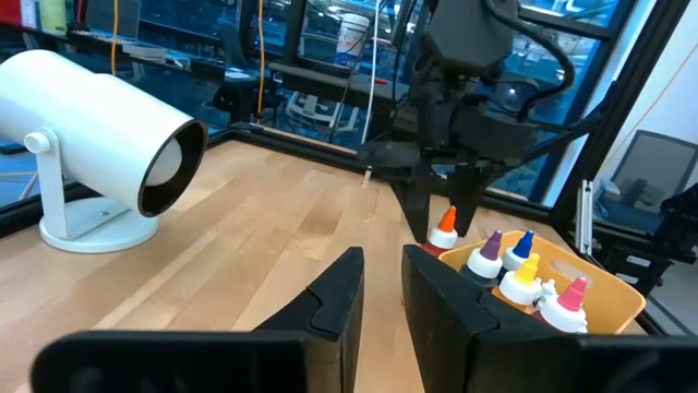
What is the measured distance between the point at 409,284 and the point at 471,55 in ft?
0.762

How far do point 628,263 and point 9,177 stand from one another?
41.17 inches

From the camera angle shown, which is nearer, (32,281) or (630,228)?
(32,281)

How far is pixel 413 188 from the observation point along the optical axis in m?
0.339

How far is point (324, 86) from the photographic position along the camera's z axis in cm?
108.0

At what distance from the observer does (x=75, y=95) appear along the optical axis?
300 millimetres

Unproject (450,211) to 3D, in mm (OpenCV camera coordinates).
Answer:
(99, 10, 353)

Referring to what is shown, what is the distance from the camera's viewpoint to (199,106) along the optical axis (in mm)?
2270

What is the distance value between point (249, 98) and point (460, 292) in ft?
7.575

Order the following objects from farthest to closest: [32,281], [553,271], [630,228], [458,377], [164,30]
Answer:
[164,30] > [630,228] > [553,271] > [32,281] > [458,377]

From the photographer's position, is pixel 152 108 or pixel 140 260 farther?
pixel 140 260

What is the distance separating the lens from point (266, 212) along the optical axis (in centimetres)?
50.7

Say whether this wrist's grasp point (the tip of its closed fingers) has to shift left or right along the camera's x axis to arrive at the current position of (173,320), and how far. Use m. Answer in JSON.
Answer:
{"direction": "left", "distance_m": 0.159}

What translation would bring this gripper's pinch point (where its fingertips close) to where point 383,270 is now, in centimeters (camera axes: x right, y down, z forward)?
(2.9, 6.8, 33.3)

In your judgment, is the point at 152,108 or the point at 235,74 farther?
the point at 235,74

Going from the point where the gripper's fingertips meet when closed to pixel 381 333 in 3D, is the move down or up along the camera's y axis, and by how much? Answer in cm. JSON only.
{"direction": "down", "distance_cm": 10.9}

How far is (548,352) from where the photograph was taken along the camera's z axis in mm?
40

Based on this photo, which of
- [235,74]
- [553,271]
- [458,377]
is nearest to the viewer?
[458,377]

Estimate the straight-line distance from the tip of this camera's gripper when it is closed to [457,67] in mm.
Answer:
217

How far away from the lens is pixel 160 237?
393 millimetres

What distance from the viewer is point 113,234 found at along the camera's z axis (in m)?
0.361

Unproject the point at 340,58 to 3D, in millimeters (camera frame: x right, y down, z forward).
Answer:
(-46, -583, 1443)

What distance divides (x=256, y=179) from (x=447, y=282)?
22.16 inches

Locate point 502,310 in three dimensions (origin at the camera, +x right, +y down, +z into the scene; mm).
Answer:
(28, 20, 65)

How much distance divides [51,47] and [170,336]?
2.228 meters

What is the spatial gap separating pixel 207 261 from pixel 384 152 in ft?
0.726

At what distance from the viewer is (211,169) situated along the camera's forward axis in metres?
0.600
